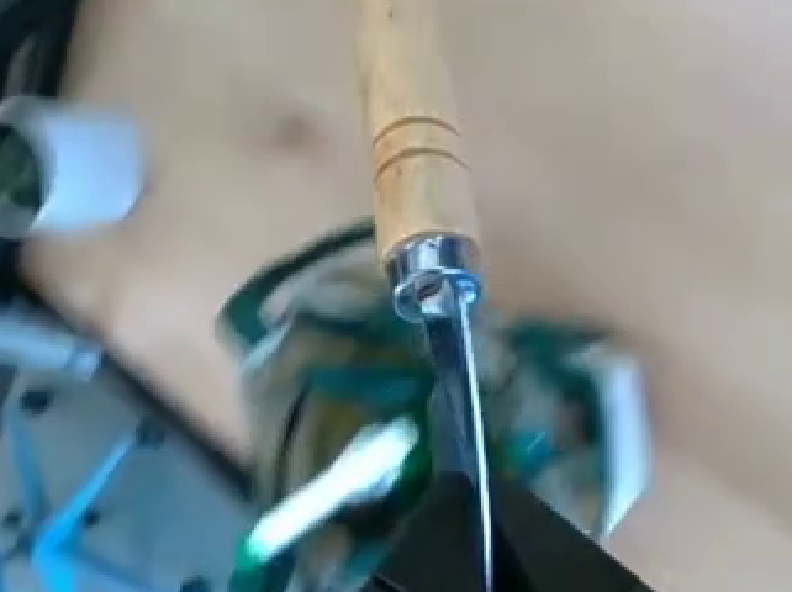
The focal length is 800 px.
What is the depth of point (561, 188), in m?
0.408
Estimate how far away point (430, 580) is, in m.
0.074
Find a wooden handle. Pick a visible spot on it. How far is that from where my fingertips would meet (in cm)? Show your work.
Where the fingertips would meet: pixel (487, 513), depth ≈ 10.9 cm
Wooden handle: pixel (403, 75), depth ≈ 12.4 cm
Forward = object depth − fingertip depth = 12.4 − 10.9 = 1.5 cm
Right of the fingertips ≈ -1.1 cm
Down from the fingertips ≈ -6.5 cm
Total distance = √(forward² + right² + down²) = √(1.5² + (-1.1)² + (-6.5)²) = 6.8 cm
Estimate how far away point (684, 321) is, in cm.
39.3
